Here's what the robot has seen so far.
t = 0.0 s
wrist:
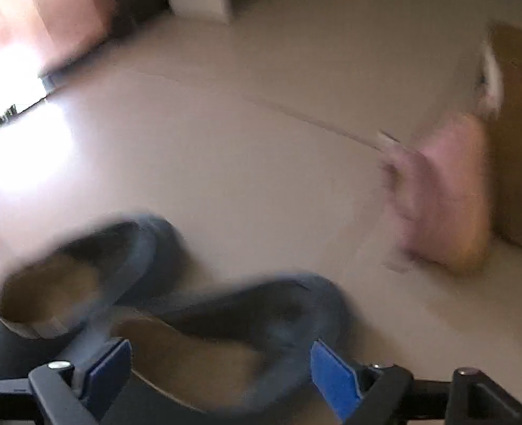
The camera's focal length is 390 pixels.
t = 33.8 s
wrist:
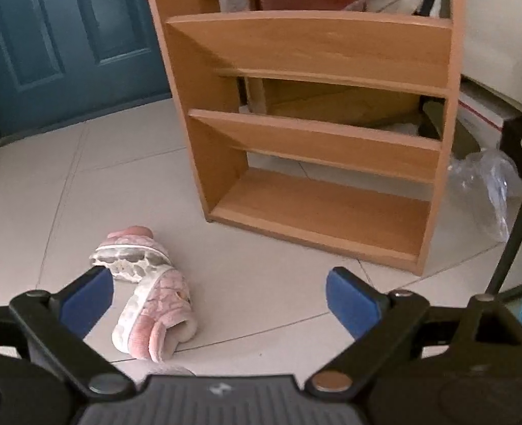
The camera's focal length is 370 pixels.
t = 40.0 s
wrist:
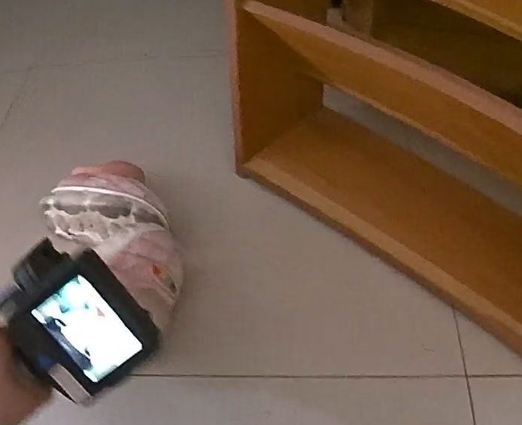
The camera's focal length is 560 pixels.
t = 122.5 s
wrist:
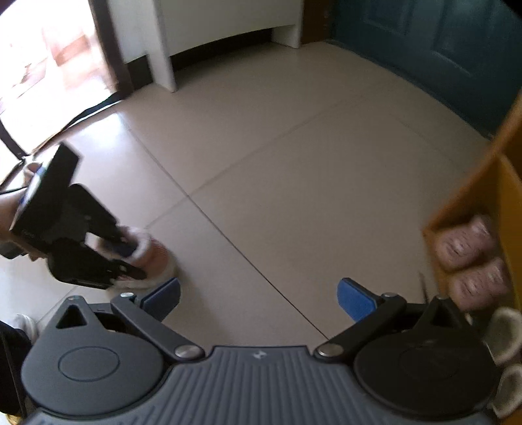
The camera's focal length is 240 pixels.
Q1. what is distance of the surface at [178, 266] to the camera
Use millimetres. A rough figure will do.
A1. The surface at [178, 266] sits about 354 mm away.

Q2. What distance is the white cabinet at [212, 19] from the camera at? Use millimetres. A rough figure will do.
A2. Close to 508 mm.

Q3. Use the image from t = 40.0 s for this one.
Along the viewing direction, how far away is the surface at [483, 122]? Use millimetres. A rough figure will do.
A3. Estimated at 441 mm.

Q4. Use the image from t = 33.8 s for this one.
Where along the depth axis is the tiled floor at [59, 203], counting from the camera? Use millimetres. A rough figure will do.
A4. Roughly 843 mm from the viewpoint.

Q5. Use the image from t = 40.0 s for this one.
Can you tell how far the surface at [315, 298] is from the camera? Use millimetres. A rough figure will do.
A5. About 567 mm.

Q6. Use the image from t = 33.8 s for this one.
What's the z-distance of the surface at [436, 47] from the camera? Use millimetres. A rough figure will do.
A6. Close to 375 mm.

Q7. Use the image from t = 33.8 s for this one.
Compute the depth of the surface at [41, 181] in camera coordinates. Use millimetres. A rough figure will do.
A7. I'd estimate 934 mm.

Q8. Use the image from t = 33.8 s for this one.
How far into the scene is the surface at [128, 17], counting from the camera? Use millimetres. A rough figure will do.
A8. I'd estimate 1068 mm.

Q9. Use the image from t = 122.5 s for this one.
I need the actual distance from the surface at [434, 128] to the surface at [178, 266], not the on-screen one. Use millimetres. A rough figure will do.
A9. That's roughly 789 mm.

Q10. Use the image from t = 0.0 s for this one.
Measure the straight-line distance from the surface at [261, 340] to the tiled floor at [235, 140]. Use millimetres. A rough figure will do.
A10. About 232 mm, straight-line.

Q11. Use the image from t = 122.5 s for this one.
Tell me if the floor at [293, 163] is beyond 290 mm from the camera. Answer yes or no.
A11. yes

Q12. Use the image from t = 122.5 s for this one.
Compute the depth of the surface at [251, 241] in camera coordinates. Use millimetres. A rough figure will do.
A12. 378 mm.

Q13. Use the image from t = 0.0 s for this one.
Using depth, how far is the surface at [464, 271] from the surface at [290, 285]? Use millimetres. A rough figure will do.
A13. It comes to 137 mm.

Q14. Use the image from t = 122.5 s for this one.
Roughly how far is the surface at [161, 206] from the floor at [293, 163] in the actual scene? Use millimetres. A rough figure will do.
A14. The distance is about 265 mm.

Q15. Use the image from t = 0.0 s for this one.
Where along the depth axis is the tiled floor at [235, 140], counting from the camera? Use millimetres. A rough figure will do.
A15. Somewhere near 410 mm.

